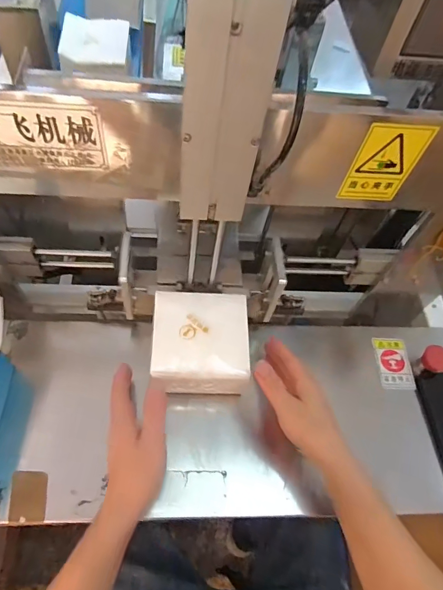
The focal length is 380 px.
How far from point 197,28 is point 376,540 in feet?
1.450

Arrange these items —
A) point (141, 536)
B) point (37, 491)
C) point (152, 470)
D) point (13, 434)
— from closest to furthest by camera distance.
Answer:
point (152, 470)
point (37, 491)
point (13, 434)
point (141, 536)

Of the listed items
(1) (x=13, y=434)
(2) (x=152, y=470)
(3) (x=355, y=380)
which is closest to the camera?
(2) (x=152, y=470)

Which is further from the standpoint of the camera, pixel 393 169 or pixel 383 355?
pixel 383 355

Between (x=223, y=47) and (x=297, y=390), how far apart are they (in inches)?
12.06

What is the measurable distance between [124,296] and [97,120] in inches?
7.90

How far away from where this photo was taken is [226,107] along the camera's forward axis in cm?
29.8

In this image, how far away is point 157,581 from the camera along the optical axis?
500mm

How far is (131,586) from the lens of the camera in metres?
0.488

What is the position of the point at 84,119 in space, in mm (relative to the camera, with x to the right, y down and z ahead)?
(-112, -139, 320)

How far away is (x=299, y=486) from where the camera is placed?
1.490ft

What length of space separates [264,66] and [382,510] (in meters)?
0.391

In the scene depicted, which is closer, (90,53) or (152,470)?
(152,470)

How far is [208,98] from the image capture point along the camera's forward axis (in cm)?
29.3

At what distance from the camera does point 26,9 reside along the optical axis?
0.665 metres

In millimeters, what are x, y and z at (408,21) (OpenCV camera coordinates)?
(143, -208, 331)

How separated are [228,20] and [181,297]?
28.6 cm

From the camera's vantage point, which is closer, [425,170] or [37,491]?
[37,491]

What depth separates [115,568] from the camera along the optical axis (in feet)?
1.080

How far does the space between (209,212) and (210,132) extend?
8.3 centimetres

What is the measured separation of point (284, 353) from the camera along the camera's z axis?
1.494ft

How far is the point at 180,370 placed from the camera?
1.381ft

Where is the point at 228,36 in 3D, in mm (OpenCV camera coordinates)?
(3, -160, 263)
